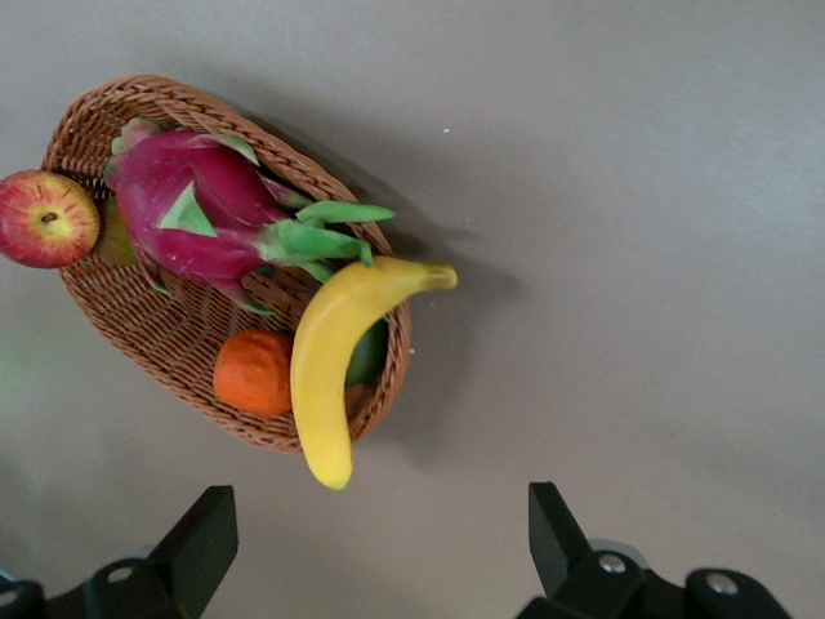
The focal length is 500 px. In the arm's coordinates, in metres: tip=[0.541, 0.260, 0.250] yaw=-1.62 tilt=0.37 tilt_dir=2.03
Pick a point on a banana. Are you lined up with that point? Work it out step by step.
Banana: pixel (359, 293)
Going straight down, the gripper lands at: (501, 298)
Offset right in the picture ≈ -0.074 m
Offset up in the picture ≈ 0.025 m
Picture right, in the arm's axes = (cos(yaw), sin(yaw)) = (cos(-1.62), sin(-1.62)) = (-0.049, -0.999)
Picture up, in the arm's axes = (-sin(yaw), cos(yaw)) = (0.999, -0.049)
Move = offset right × picture right + offset up × picture up = -0.074 × (-0.049, -0.999) + 0.025 × (0.999, -0.049) = (0.029, 0.073) m
Goal = tip + move = (0.541, 0.260) + (0.029, 0.073) = (0.570, 0.333) m
Length of the move = √(0.029² + 0.073²) = 0.079 m
Lined up (within 0.02 m)? 0.079 ≥ 0.02, so no
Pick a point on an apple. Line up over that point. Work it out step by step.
Apple: pixel (49, 219)
Going straight down, the gripper lands at: (501, 298)
Offset right in the picture ≈ -0.342 m
Offset up in the picture ≈ 0.063 m
Picture right, in the arm's axes = (cos(yaw), sin(yaw)) = (cos(-1.62), sin(-1.62)) = (-0.049, -0.999)
Picture up, in the arm's axes = (-sin(yaw), cos(yaw)) = (0.999, -0.049)
Move = offset right × picture right + offset up × picture up = -0.342 × (-0.049, -0.999) + 0.063 × (0.999, -0.049) = (0.080, 0.339) m
Goal = tip + move = (0.541, 0.260) + (0.080, 0.339) = (0.621, 0.599) m
Length of the move = √(0.080² + 0.339²) = 0.348 m
Lined up before the move (within 0.02 m)? 0.348 ≥ 0.02, so no
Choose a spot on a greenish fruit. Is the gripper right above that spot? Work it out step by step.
Greenish fruit: pixel (368, 360)
Going straight down, the gripper lands at: (501, 298)
Offset right in the picture ≈ -0.087 m
Offset up in the picture ≈ -0.037 m
Picture right, in the arm's axes = (cos(yaw), sin(yaw)) = (cos(-1.62), sin(-1.62)) = (-0.049, -0.999)
Picture up, in the arm's axes = (-sin(yaw), cos(yaw)) = (0.999, -0.049)
Move = offset right × picture right + offset up × picture up = -0.087 × (-0.049, -0.999) + (-0.037) × (0.999, -0.049) = (-0.033, 0.089) m
Goal = tip + move = (0.541, 0.260) + (-0.033, 0.089) = (0.508, 0.349) m
Length of the move = √((-0.033)² + 0.089²) = 0.095 m
Lined up (within 0.02 m)? 0.095 ≥ 0.02, so no
